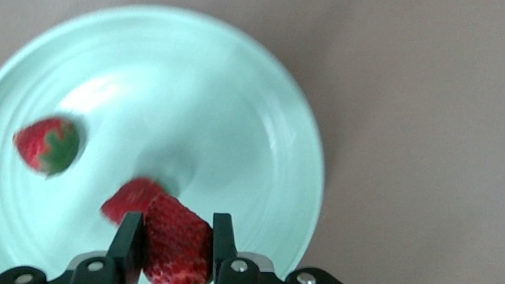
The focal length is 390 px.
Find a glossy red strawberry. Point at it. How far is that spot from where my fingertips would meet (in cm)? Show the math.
Where the fingertips would meet: pixel (176, 235), depth ≈ 16.4 cm
Glossy red strawberry: pixel (136, 194), depth ≈ 20.5 cm
Forward = object depth − fingertip depth = 20.5 − 16.4 = 4.1 cm
Right of the fingertips ≈ -2.4 cm
Down from the fingertips ≈ -0.7 cm
Distance = √(forward² + right² + down²) = √(4.1² + (-2.4)² + (-0.7)²) = 4.8 cm
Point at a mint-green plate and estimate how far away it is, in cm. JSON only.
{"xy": [176, 98], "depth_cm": 21.8}
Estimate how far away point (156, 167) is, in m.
0.223
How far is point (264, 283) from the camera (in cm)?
11.5
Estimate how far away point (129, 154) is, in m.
0.220
